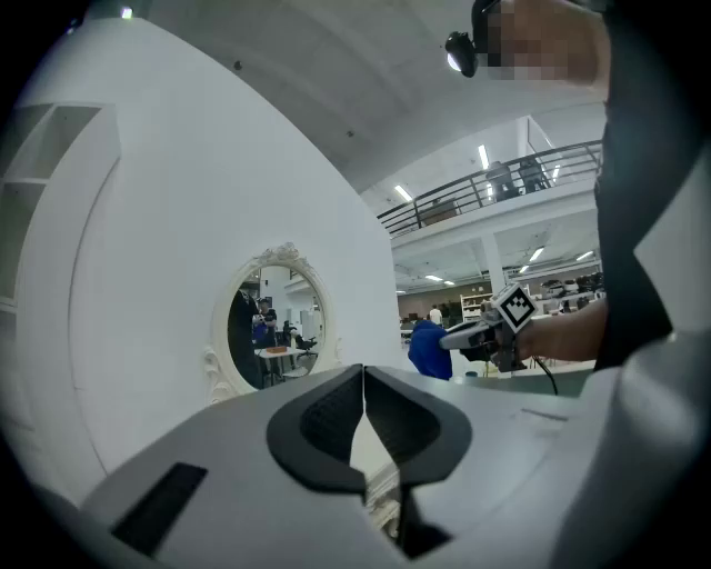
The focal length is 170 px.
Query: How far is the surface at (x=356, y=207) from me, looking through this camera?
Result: Close to 125.3 centimeters.
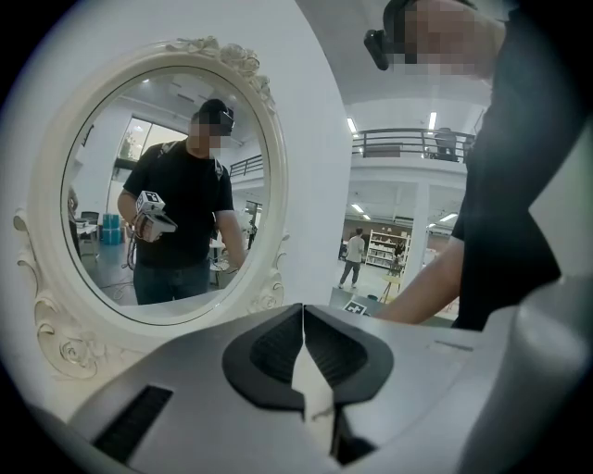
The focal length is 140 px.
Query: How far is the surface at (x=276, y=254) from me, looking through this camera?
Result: Close to 42.8 centimeters.
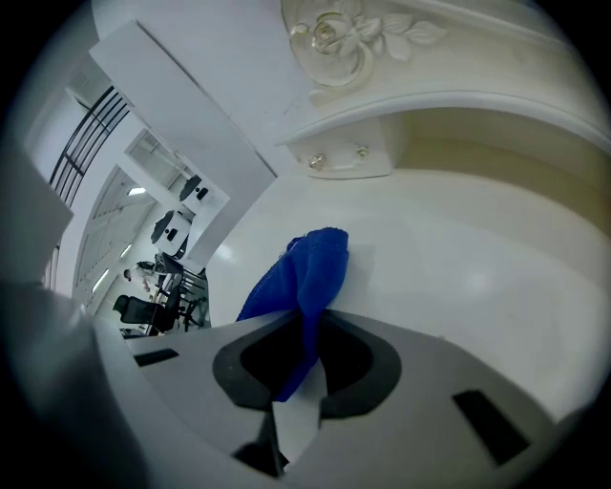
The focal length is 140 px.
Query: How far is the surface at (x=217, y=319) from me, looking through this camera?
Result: Close to 19.2 centimeters.
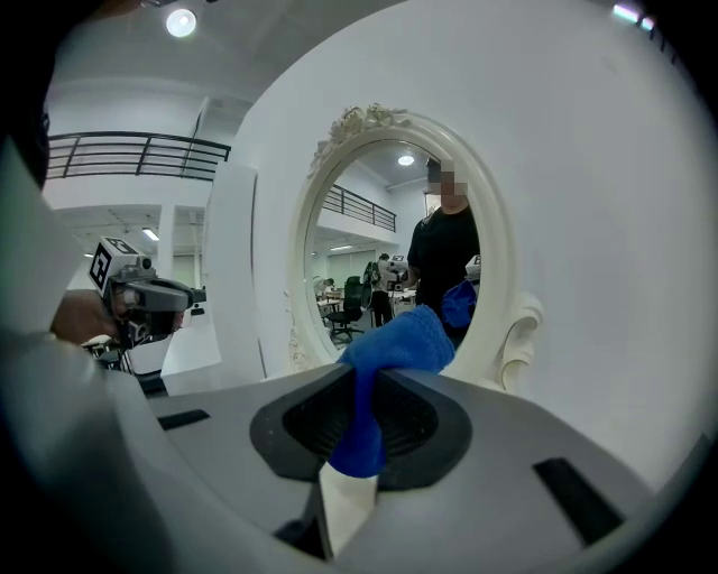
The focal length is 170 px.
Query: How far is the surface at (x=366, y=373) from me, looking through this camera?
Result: Close to 9.7 centimeters.
